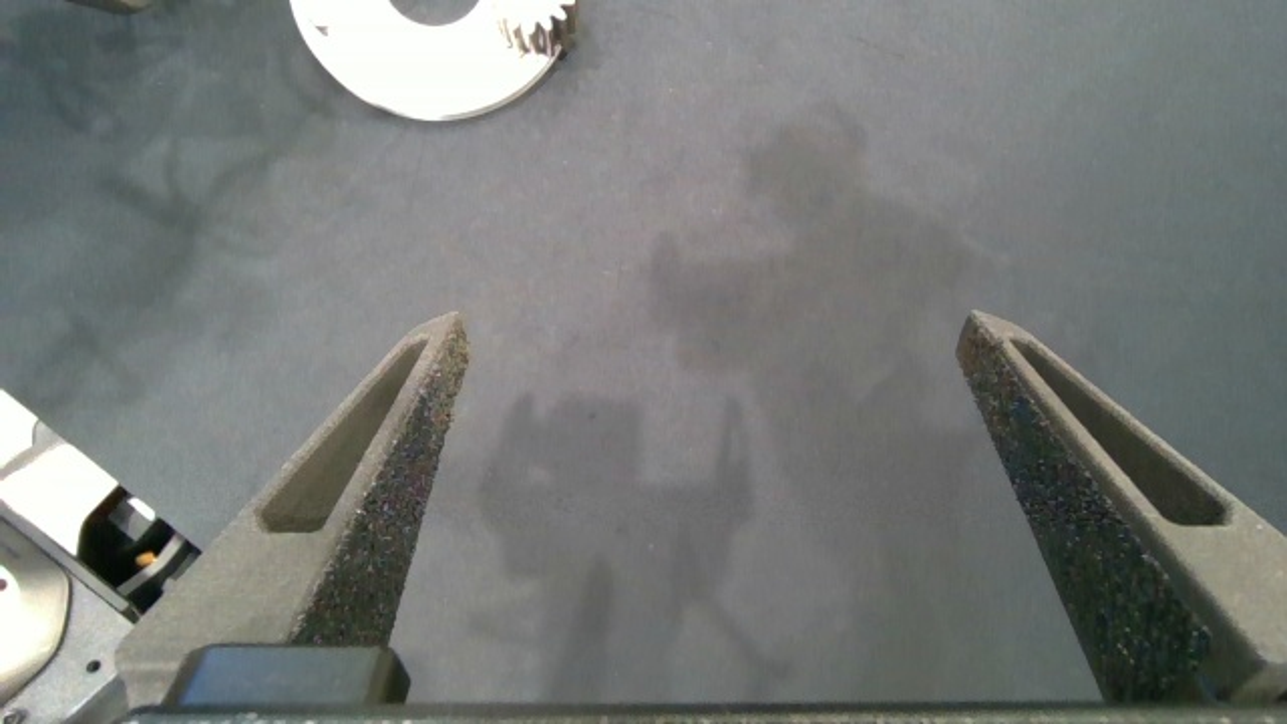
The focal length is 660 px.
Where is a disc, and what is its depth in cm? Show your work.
Pixel: (413, 59)
Opposite edges: (318, 61), (556, 61)
Span in pixels = 556 − 318 = 238 px
Actual span ≈ 11.3 cm
Distance = focal length × actual span / span in pixels = 660 × 11.3 / 238 = 31.3 cm
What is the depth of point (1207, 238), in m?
0.350
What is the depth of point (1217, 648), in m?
0.067
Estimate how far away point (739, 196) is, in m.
0.332
